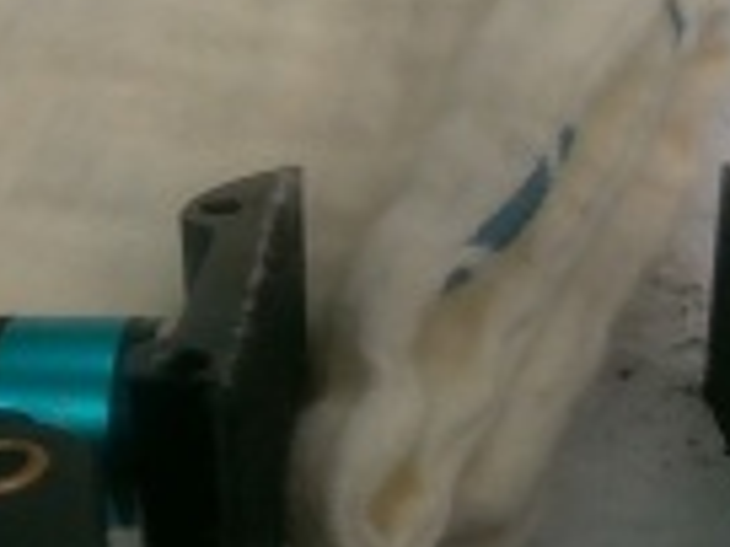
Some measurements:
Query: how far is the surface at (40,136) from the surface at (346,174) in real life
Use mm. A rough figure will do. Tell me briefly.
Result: roughly 30 mm
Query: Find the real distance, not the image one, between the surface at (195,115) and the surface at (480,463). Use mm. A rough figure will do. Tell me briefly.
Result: It comes to 42 mm.
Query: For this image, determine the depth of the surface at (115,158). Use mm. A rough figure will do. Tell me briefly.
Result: Close to 108 mm.
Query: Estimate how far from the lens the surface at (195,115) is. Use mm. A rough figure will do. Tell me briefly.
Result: Estimated at 108 mm.
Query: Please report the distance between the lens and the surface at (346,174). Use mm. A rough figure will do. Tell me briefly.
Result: Its depth is about 103 mm.
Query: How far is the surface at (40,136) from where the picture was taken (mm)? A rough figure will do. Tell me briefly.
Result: 110 mm, roughly.
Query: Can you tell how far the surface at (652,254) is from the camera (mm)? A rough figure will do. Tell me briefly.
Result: 100 mm.
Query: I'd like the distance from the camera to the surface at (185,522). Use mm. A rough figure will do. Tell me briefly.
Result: Roughly 68 mm from the viewpoint.
